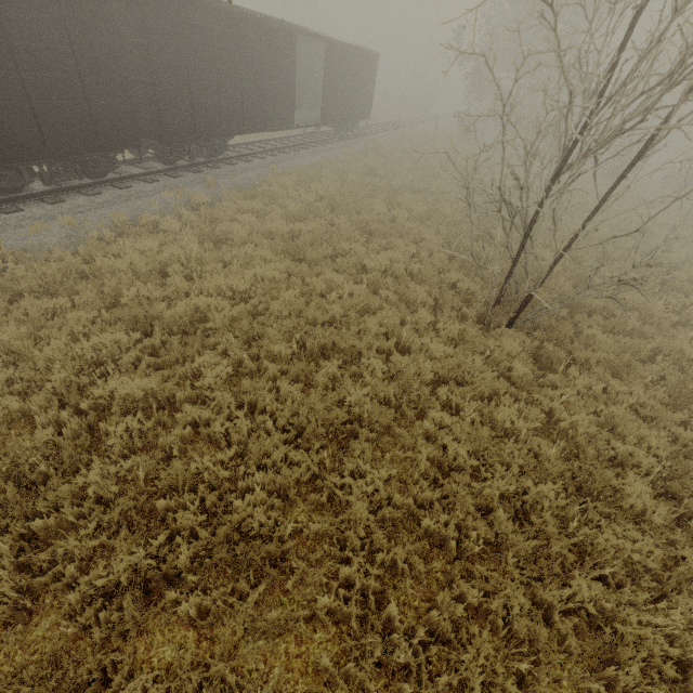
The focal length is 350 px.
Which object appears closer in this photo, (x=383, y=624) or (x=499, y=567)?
(x=383, y=624)

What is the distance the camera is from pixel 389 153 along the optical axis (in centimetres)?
2203

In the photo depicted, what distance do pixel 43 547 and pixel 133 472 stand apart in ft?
3.45

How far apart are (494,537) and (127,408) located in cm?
539

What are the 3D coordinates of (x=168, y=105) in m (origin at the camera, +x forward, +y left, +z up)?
(10.66, 5.48, 7.41)

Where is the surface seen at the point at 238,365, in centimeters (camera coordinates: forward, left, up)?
(618, 192, -34)

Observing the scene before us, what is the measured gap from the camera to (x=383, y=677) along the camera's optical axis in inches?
130

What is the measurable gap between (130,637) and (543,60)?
33876 millimetres

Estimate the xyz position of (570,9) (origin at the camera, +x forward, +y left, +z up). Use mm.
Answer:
(22391, -14449, 21796)

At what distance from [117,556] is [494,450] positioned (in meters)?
4.55

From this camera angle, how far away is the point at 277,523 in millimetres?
4191

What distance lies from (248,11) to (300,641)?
1759 centimetres

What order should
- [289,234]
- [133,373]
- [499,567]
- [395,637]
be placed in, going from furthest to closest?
[289,234], [133,373], [499,567], [395,637]

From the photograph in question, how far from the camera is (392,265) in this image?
9875 mm

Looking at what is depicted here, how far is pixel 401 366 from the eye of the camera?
19.4ft

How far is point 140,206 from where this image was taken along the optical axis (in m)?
10.2

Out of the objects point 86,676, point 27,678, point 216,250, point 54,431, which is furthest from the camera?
point 216,250

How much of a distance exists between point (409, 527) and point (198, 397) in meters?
3.61

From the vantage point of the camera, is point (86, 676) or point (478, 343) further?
point (478, 343)

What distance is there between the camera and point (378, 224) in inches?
441

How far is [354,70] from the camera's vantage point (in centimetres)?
2034

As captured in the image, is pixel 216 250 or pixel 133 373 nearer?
pixel 133 373

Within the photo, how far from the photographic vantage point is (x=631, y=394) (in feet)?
21.8
